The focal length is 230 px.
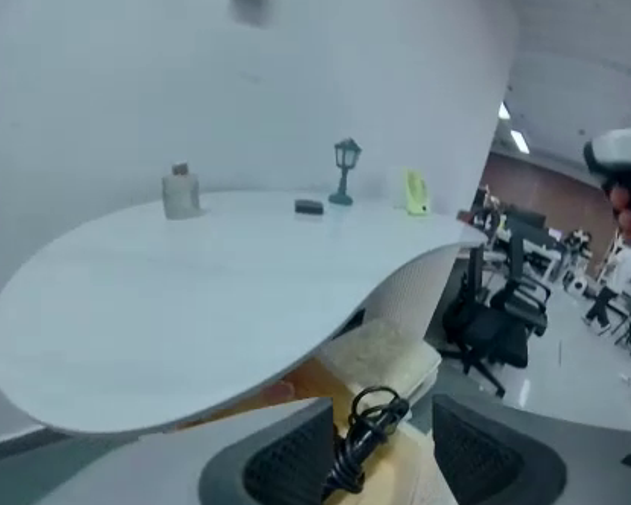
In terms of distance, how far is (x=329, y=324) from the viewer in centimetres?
20.8

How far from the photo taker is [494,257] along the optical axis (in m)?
1.564

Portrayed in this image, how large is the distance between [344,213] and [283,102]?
421mm

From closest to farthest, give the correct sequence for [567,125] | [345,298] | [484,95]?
1. [345,298]
2. [484,95]
3. [567,125]

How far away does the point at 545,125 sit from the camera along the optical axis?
2.740 metres

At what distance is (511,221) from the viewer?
2837 mm

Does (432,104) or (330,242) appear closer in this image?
(330,242)

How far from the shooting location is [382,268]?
0.328 m

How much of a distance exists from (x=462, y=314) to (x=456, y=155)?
1.110 m

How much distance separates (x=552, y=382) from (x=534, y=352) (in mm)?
386

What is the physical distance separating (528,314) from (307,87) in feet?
4.585

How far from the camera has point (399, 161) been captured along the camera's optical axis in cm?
109.0

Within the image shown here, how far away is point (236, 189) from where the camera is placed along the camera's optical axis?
2.429 feet

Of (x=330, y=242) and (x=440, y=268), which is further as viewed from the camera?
(x=440, y=268)

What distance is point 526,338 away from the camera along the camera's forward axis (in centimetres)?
102.8

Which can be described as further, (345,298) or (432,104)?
(432,104)

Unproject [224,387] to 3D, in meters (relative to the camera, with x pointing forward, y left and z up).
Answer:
(0.143, 0.067, -0.088)

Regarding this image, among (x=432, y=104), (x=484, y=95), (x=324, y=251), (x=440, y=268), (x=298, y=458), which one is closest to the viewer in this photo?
(x=298, y=458)

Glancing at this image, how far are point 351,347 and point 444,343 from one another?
119.6 centimetres

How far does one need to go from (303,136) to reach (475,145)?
1.508m

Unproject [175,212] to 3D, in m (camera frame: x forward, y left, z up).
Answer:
(0.435, 0.268, 0.080)

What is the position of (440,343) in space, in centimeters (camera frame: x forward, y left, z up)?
(144.2, -90.7, -67.4)

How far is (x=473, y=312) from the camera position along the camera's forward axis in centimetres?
116.0
